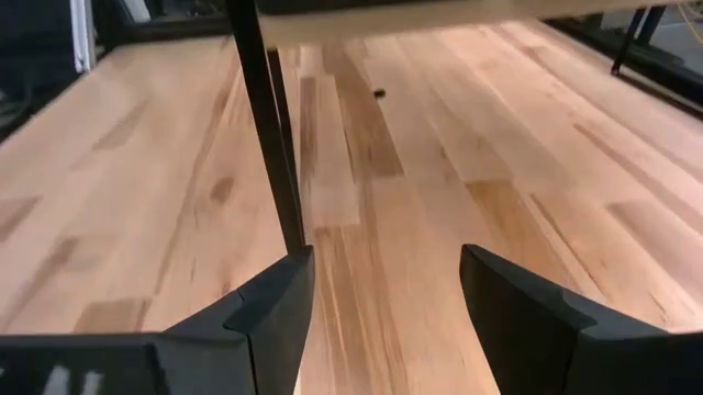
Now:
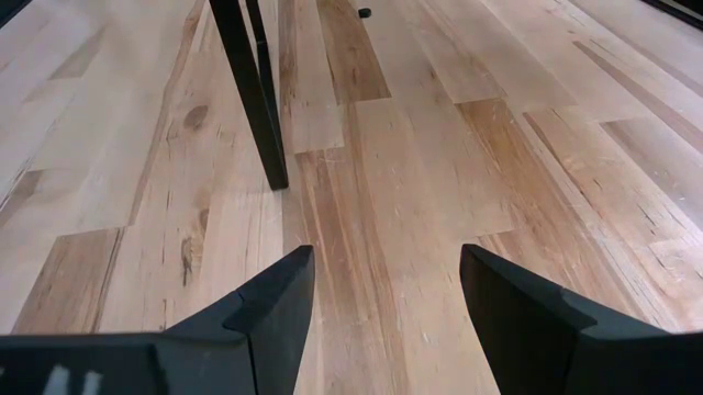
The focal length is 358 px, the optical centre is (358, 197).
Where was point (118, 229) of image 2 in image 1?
[144, 301]
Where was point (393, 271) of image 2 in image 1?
[407, 353]
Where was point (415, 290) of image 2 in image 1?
[429, 374]
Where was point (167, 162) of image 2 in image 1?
[193, 234]
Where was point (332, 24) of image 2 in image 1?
[349, 104]
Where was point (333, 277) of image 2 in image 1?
[348, 357]
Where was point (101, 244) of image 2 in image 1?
[127, 315]
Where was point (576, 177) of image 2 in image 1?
[583, 259]
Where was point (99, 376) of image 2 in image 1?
on the gripper
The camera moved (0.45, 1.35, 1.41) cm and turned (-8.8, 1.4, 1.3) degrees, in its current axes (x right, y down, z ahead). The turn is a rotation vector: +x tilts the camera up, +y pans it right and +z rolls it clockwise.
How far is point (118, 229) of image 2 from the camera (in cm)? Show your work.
Same point in image 1: (144, 301)
Lens distortion: small
Corrected for the turn = (144, 301) rotated by (8.8, -1.4, -1.3) degrees = (141, 249)
Parallax in x = 141 - 118 = 23 px
Pixels from centre = 141 - 358 = -217 px
Depth = (focal length * move right - pixels from centre * move ahead) / parallax = (358 * 0.45 - (-217) * 1.41) / 23 = (161.1 - (-305.97)) / 23 = 467.07 / 23 = 20.3 cm
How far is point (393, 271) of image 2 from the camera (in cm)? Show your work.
Same point in image 1: (407, 353)
Lens distortion: small
Corrected for the turn = (407, 353) rotated by (8.8, -1.4, -1.3) degrees = (399, 290)
Parallax in y = 290 - 271 = 19 px
Pixels from centre = 290 - 197 = 93 px
Depth = (focal length * move down - pixels from centre * move ahead) / parallax = (358 * 1.35 - 93 * 1.41) / 19 = (483.3 - 131.13) / 19 = 352.17 / 19 = 18.5 cm
